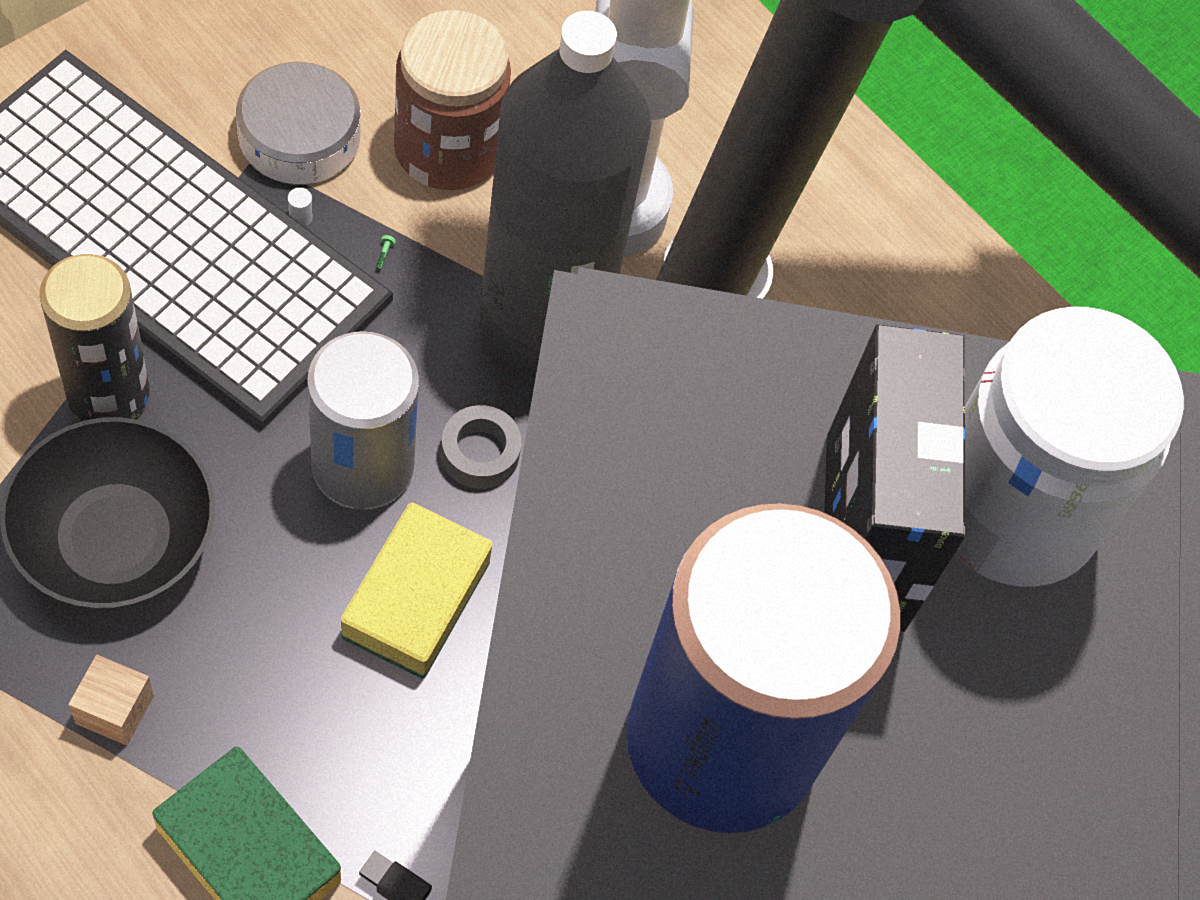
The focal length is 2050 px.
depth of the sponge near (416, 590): 1.26 metres
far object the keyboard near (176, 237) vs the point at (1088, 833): The keyboard near (176, 237)
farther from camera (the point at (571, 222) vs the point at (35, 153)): The point at (35, 153)
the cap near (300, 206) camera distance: 1.39 metres
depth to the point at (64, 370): 1.27 metres
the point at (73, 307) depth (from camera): 1.21 metres
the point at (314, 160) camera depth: 1.40 metres
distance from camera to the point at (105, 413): 1.30 metres
